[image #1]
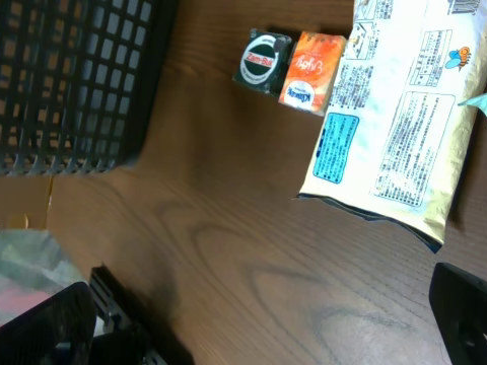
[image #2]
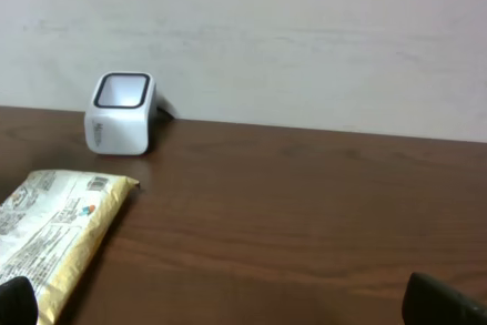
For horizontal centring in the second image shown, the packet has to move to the right.
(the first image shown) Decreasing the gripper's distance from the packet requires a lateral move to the right.
